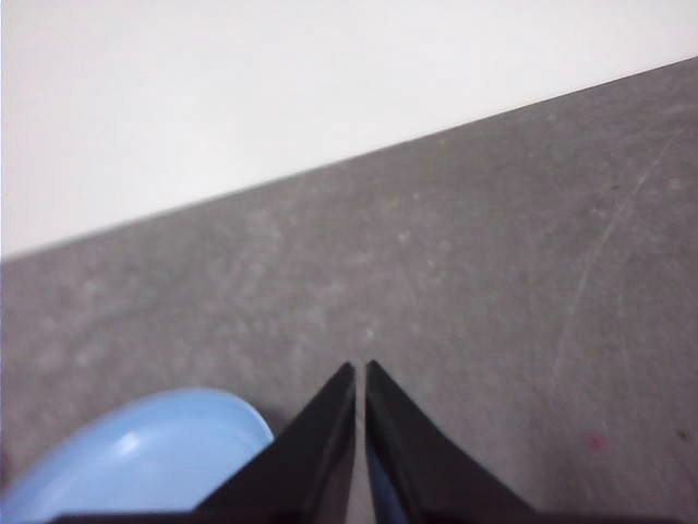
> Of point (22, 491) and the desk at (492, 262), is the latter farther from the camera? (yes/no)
Yes.
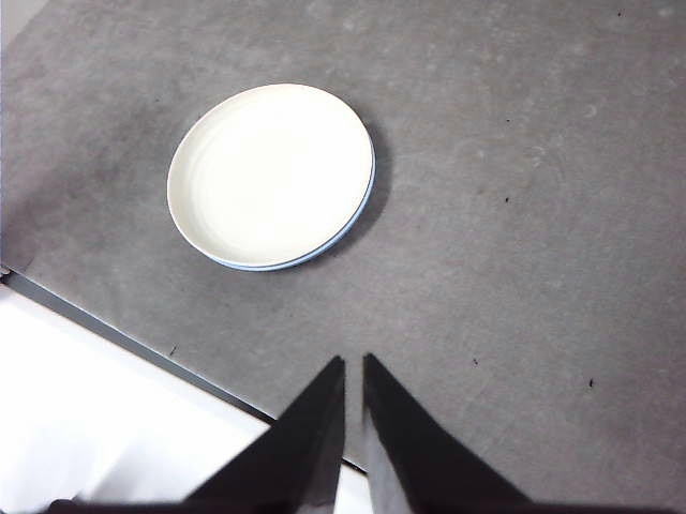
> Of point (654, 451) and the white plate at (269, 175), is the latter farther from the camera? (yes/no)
Yes.
